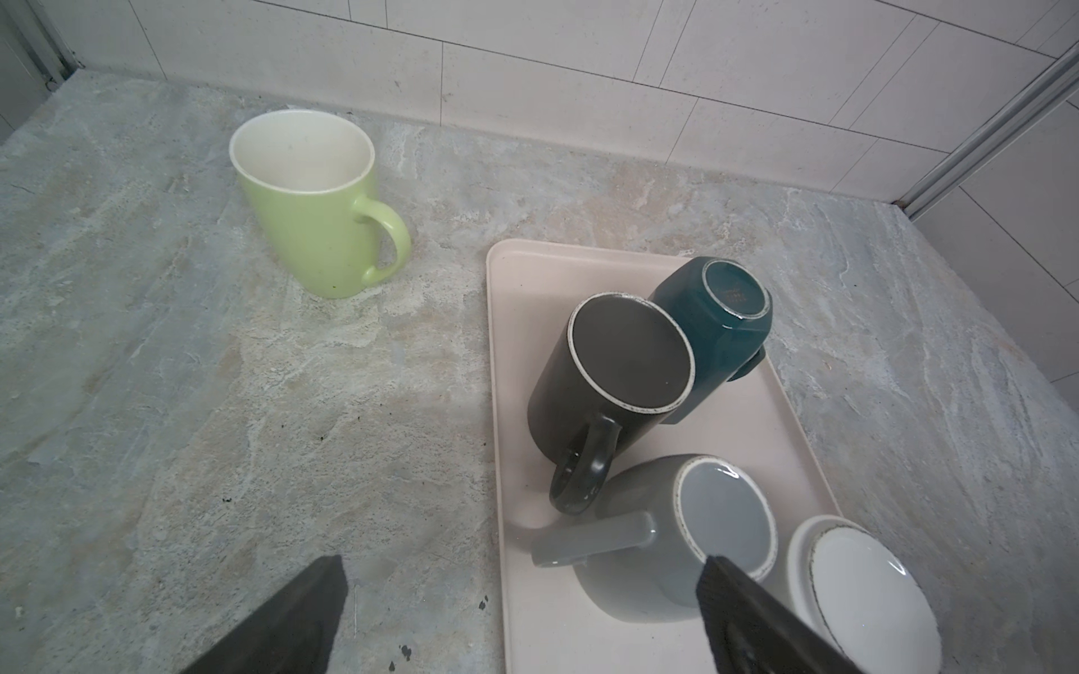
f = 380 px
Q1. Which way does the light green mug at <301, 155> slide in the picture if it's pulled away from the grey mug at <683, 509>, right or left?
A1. left

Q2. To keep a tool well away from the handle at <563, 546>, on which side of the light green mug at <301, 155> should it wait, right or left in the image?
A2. left

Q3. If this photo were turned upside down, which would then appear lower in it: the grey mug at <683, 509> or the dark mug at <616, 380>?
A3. the dark mug

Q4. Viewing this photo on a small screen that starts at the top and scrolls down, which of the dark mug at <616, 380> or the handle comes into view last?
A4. the handle

